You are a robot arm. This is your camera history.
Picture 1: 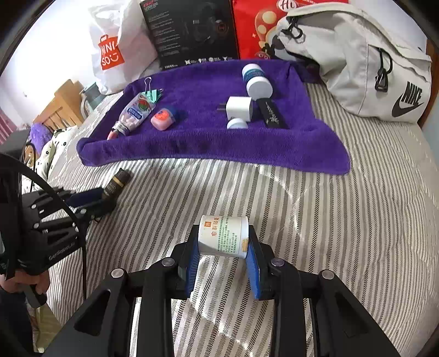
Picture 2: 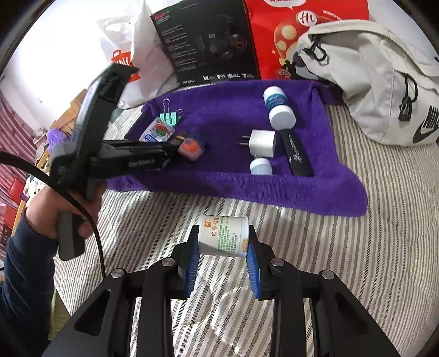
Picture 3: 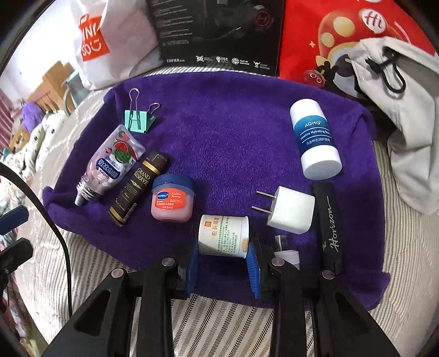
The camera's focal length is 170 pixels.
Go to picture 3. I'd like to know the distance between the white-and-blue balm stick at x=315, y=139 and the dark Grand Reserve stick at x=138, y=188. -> 15.7 centimetres.
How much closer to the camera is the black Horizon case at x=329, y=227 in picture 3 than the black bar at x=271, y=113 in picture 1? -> 7.5 centimetres.
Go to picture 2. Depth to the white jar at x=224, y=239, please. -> 10.0 centimetres.
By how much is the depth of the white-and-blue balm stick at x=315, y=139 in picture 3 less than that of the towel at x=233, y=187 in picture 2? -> 4.9 centimetres.
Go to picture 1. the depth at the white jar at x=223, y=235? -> 10.0 centimetres.
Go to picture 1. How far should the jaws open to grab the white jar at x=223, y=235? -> 3.1 centimetres.
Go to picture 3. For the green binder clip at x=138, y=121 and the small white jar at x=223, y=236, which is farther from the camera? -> The green binder clip.
